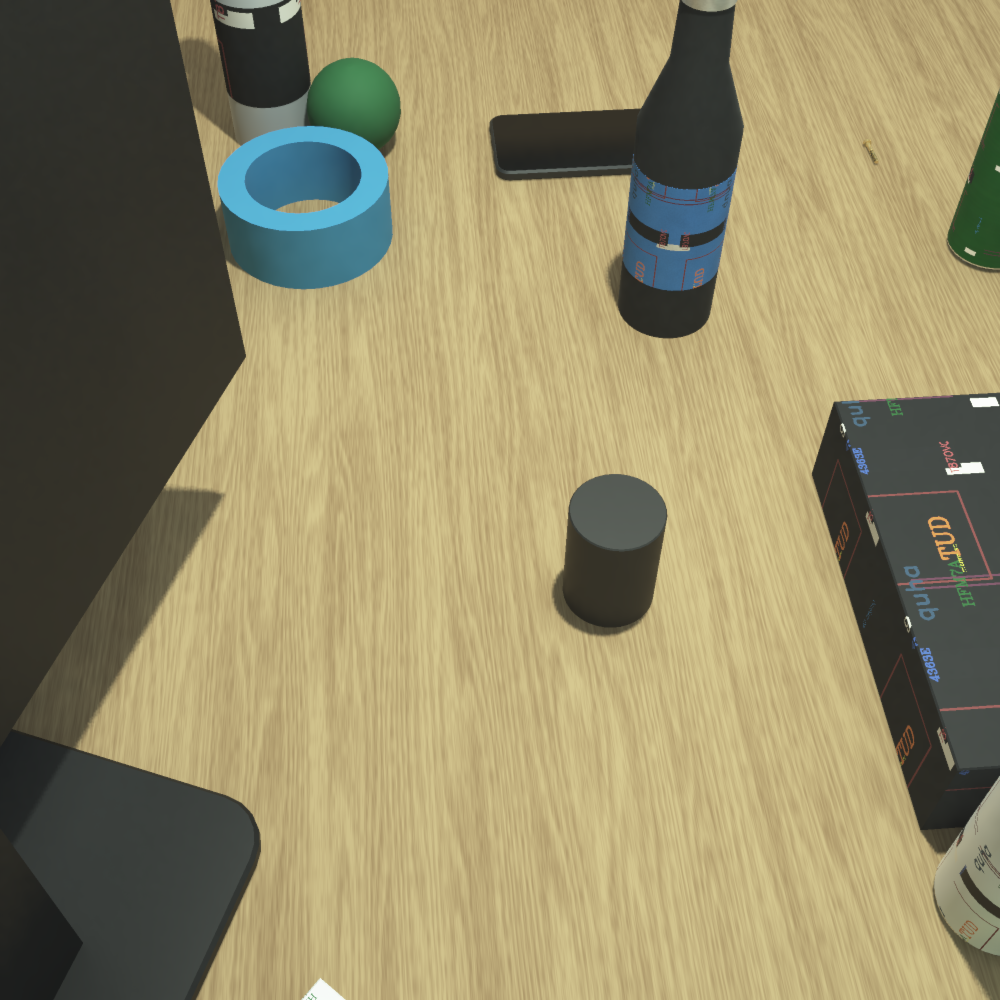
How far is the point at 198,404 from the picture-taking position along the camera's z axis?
1.919ft

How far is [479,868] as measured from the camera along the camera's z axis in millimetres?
575

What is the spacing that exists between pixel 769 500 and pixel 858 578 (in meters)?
0.079

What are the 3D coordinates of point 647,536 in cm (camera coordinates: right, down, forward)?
(7.2, 1.8, 60.9)

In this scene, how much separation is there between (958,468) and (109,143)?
0.438 m

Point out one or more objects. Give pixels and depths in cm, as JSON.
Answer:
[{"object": "ball", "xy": [355, 100], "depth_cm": 85.9}]

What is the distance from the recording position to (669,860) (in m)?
0.578

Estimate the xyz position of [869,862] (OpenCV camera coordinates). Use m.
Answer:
(0.170, 0.167, 0.578)

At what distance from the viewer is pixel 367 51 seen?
0.997 meters

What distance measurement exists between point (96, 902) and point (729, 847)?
0.941ft

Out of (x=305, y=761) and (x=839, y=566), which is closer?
(x=305, y=761)

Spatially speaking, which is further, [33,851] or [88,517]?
[33,851]

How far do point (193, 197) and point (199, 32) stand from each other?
0.554 metres

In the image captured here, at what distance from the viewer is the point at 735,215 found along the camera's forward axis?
2.857 ft

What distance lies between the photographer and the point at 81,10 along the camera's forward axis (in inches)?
16.71

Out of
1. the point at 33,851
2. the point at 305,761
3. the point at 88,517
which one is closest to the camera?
the point at 88,517

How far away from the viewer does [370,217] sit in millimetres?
805

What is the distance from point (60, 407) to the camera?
0.472 meters
